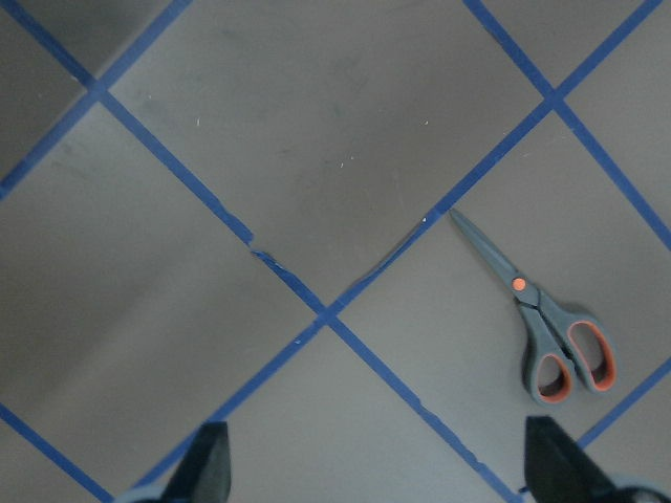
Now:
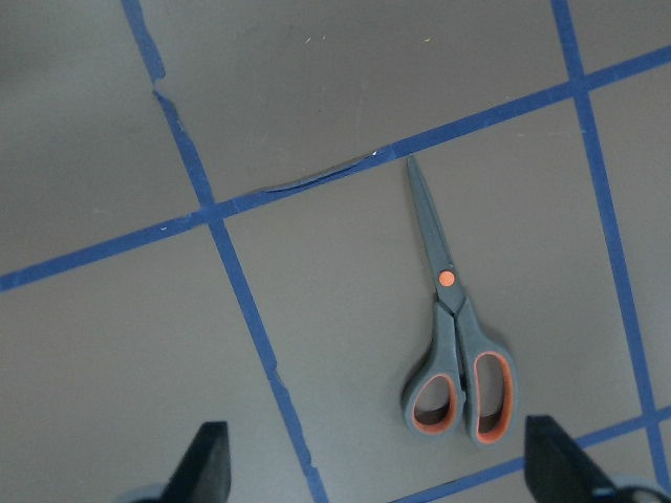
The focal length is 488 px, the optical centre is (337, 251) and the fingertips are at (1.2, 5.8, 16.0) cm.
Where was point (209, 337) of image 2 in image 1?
[363, 404]
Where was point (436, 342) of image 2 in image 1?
[532, 333]
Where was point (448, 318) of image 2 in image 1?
[533, 311]
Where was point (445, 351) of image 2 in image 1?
[542, 337]
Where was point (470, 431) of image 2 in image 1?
[588, 386]
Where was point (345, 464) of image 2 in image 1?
[503, 451]
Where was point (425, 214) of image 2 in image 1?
[481, 245]
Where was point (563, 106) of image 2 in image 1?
[549, 119]
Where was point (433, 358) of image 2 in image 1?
[535, 346]
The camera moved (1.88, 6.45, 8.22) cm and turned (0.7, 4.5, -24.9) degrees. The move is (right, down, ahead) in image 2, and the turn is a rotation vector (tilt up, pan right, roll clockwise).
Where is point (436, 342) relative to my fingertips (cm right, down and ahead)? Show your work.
In image 1: (532, 333)
Lens distortion: small
Corrected for the turn = (532, 333) rotated by (-0.7, -4.5, 24.9) degrees = (438, 402)
Shift in y = 402 - 342 = 60 px
Pixels from centre = 402 - 251 = 151 px
Depth = (focal length * move down - pixels from centre * move ahead) / shift = (488 * 6.45 - 151 * 8.22) / 60 = (3147.6 - 1241.22) / 60 = 1906.38 / 60 = 31.8 cm
Right of the camera = (x - centre x) * depth / focal length = (436 - 337) * 31.8 / 488 = 6.5 cm
Down from the camera = (y - centre y) * depth / focal length = (342 - 251) * 31.8 / 488 = 5.9 cm
Offset = (right, down, depth) - fingertips = (6.5, 5.9, 31.8) - (1.2, 5.8, 16.0) = (5.3, 0.1, 15.8) cm
Would the fingertips close on that exact spot? no
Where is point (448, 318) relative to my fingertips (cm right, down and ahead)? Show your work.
In image 1: (533, 311)
Lens distortion: small
Corrected for the turn = (533, 311) rotated by (-0.7, -4.5, 24.9) degrees = (448, 383)
Shift in y = 383 - 318 = 65 px
Pixels from centre = 383 - 251 = 132 px
Depth = (focal length * move down - pixels from centre * move ahead) / shift = (488 * 6.45 - 132 * 8.22) / 65 = (3147.6 - 1085.04) / 65 = 2062.56 / 65 = 31.7 cm
Right of the camera = (x - centre x) * depth / focal length = (448 - 337) * 31.7 / 488 = 7.2 cm
Down from the camera = (y - centre y) * depth / focal length = (318 - 251) * 31.7 / 488 = 4.4 cm
Offset = (right, down, depth) - fingertips = (7.2, 4.4, 31.7) - (1.2, 5.8, 16.0) = (6.0, -1.4, 15.7) cm
Would the fingertips close on that exact spot? no
